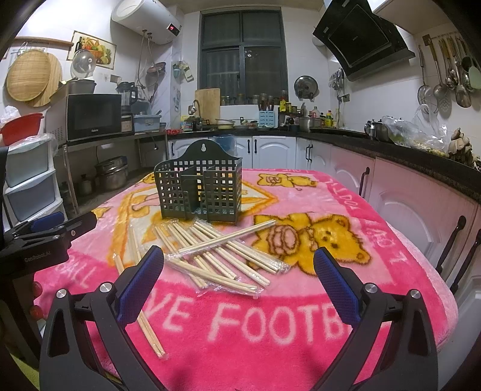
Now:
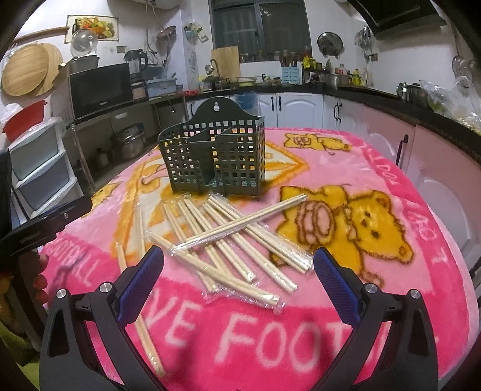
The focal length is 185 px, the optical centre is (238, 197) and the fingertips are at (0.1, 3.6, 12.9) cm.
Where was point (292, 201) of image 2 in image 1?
[264, 224]
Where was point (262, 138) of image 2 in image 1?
[239, 176]
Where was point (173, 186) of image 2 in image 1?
[163, 213]
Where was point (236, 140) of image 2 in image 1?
[219, 175]
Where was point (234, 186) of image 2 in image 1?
[216, 214]
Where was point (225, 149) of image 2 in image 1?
[210, 182]
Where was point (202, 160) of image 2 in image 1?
[189, 192]
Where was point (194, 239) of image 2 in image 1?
[184, 250]
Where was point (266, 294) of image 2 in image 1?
[247, 286]
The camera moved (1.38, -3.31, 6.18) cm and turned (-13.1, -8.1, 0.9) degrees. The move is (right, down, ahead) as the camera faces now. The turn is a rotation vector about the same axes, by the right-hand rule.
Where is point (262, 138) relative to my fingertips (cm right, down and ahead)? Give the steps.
Match in image 1: (239, 176)
Lens distortion: small
Corrected for the turn = (239, 176) rotated by (13.1, 8.1, -0.9) degrees = (266, 130)
Shift in y = 130 - 138 = -8 px, too small to triangulate
Depth ≈ 28.7 cm
Right of the camera ≈ 3.9 cm
Down from the camera ≈ -9.6 cm
Offset = (right, down, depth) - fingertips = (3.9, -9.6, 28.7) - (0.1, 3.6, 12.9) = (3.8, -13.2, 15.8) cm
If I closed now, would that point be between the fingertips? no
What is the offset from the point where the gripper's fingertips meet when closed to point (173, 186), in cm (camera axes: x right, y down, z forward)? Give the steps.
Match in image 1: (163, 213)
Lens distortion: too large to triangulate
Depth ≈ 34.2 cm
Right of the camera ≈ -12.5 cm
Down from the camera ≈ -2.1 cm
Offset = (right, down, depth) - fingertips = (-12.5, -2.1, 34.2) - (0.1, 3.6, 12.9) = (-12.6, -5.7, 21.3) cm
If I closed now, would that point be between the fingertips? no
